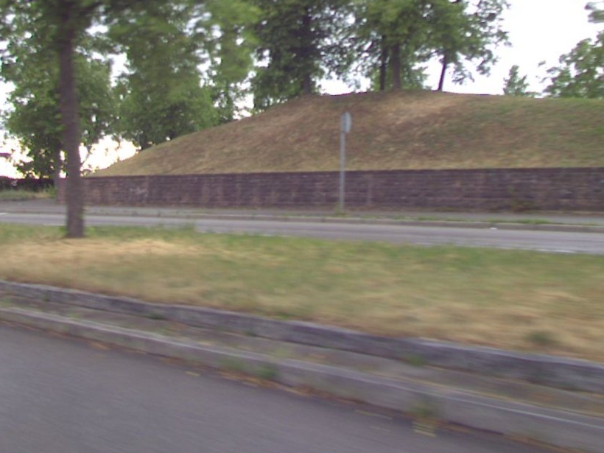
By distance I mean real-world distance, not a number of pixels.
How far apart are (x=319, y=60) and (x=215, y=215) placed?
11.7m

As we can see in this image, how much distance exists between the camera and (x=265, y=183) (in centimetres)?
2563

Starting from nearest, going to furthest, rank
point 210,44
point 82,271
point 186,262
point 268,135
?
point 82,271, point 186,262, point 210,44, point 268,135

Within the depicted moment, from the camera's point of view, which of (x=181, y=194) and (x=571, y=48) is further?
(x=571, y=48)

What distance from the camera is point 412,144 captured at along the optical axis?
2618 centimetres

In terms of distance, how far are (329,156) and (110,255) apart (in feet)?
57.3

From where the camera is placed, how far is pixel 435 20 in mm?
29259

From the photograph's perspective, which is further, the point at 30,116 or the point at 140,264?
the point at 30,116

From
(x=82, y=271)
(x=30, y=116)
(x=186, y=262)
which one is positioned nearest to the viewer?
(x=82, y=271)

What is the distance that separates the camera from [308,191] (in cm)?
2461

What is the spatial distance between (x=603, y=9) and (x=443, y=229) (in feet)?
34.2

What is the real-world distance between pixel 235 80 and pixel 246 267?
251 cm

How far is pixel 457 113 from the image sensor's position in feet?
90.3

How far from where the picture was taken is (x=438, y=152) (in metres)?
24.9

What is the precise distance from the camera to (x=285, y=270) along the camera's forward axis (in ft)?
30.0

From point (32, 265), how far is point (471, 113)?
2105 cm

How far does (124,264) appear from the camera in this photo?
9158mm

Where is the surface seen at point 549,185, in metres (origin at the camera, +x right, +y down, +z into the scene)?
(6.62, -1.12, 20.41)

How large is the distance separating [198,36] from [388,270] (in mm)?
5103

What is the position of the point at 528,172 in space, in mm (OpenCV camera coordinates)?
(6184, -1466, 20768)

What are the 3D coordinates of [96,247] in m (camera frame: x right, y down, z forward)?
(-3.21, 0.33, 11.29)

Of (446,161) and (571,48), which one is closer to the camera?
(446,161)

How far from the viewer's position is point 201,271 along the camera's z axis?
8266 millimetres
